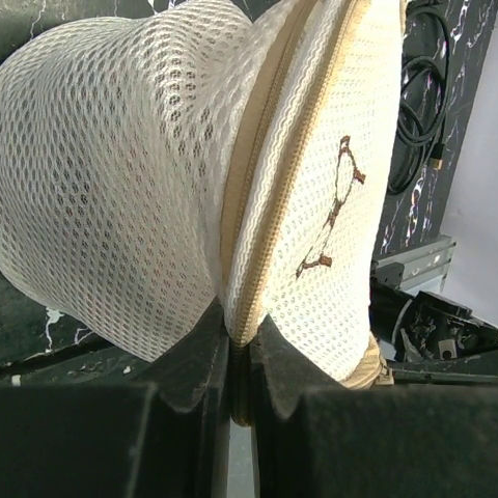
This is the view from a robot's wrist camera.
Which direction, left or right, aligns the end effector with the bag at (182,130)? Answer in a sentence. Answer: With respect to the fingers, the bag is located on the left.
Range to the bag (mm)? Answer in a sentence. Answer: By my estimate, the bag is 122 millimetres from the camera.
